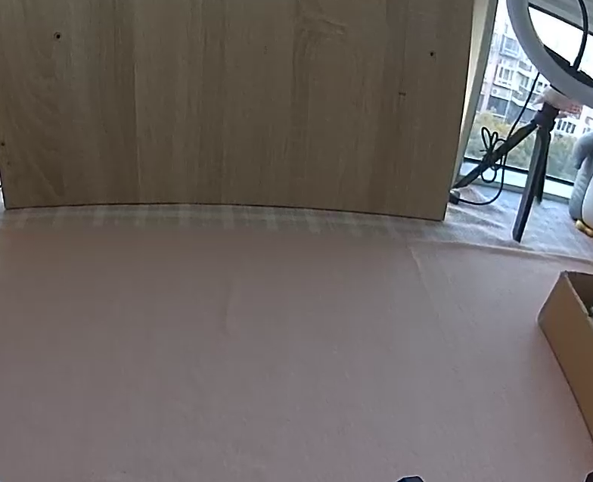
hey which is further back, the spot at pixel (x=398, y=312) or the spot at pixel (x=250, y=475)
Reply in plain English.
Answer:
The spot at pixel (x=398, y=312) is the more distant one.
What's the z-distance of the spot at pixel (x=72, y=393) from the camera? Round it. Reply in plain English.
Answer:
It's roughly 30 cm from the lens.
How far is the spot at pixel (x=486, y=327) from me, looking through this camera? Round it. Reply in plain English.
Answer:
It's about 43 cm away.
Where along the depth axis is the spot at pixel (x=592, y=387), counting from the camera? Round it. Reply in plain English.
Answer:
Depth: 35 cm.
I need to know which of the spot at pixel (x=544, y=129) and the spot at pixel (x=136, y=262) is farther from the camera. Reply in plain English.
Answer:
I'd go with the spot at pixel (x=544, y=129).
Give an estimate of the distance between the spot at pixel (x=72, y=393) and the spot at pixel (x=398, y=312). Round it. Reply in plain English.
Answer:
Roughly 29 cm in a straight line.
